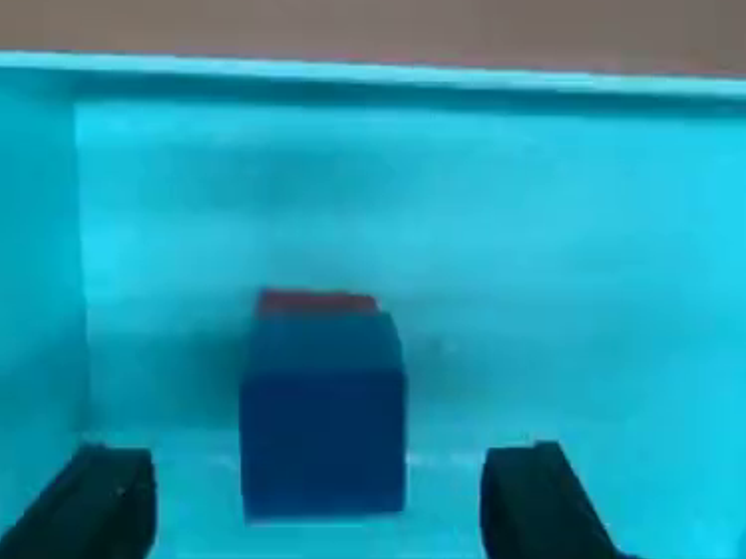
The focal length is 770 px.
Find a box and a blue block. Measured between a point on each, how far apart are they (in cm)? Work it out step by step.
Box: at (721, 287), depth ≈ 32.8 cm
Blue block: at (323, 386), depth ≈ 22.5 cm
Offset across the image ≈ 16.5 cm
Depth offset = 32.8 − 22.5 = 10.3 cm
Distance = √(offset across the image² + depth offset²) = √(16.5² + 10.3²) = 19.5 cm
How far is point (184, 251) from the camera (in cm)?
31.1
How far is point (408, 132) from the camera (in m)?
0.304
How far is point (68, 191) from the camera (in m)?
0.294
